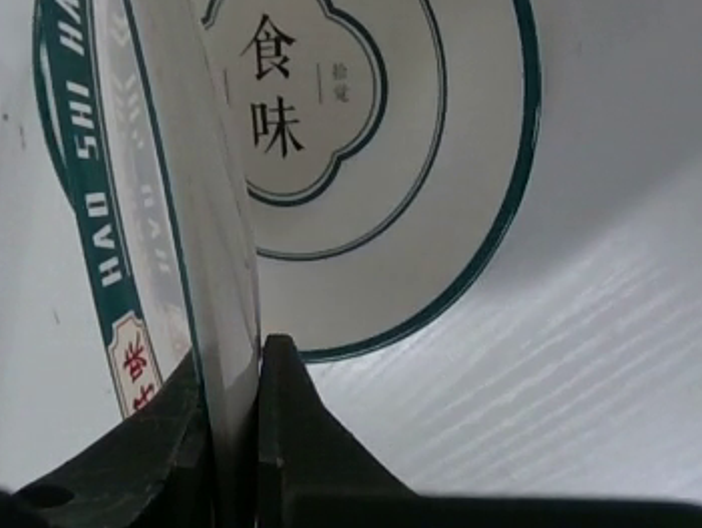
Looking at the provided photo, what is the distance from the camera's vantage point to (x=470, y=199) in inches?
9.47

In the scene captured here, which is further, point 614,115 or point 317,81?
point 317,81

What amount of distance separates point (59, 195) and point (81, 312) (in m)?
0.051

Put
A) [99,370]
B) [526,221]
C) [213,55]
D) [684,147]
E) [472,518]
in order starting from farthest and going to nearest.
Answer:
1. [99,370]
2. [213,55]
3. [526,221]
4. [684,147]
5. [472,518]

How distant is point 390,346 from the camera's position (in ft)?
0.883

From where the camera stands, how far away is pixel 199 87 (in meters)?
0.123

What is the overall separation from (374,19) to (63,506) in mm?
193

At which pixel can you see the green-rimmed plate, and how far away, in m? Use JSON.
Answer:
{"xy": [281, 107], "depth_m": 0.253}

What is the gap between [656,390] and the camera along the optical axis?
23.5cm

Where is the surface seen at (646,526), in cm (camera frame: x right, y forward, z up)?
(1.2, 3.4, -1.1)

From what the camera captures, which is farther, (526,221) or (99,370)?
(99,370)

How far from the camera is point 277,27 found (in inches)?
9.65

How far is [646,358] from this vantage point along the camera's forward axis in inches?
9.20

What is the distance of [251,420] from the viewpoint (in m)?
0.105

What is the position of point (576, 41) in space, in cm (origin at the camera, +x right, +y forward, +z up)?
(6.0, 21.4, 5.9)

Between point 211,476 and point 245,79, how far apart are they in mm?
186

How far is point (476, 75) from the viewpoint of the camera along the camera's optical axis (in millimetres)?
228

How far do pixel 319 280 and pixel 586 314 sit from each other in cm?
8.6
